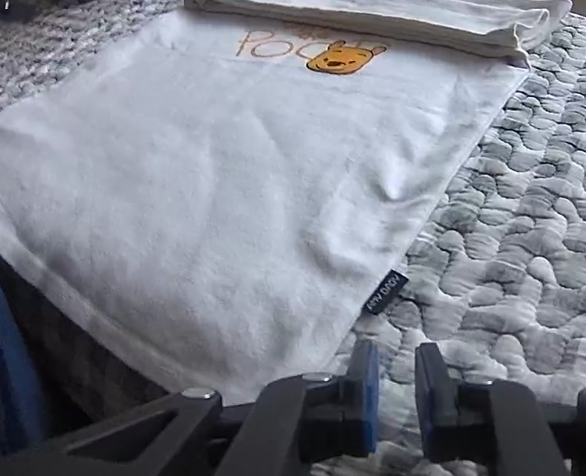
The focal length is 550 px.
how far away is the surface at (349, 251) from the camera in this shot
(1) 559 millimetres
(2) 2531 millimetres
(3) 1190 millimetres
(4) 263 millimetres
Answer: 4
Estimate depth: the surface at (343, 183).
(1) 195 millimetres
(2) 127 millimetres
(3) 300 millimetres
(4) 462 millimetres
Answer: 3
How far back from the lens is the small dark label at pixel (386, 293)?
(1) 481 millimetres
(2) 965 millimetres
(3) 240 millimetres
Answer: 3
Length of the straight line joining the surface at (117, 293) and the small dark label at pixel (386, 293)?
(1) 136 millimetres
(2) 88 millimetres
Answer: 1
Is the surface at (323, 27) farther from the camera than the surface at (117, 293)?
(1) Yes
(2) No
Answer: 1
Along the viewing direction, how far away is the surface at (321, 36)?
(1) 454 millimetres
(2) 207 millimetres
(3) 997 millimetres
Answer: 1
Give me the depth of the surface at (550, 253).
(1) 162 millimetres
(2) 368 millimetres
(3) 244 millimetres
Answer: 3
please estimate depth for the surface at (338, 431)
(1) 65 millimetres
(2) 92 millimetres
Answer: 2
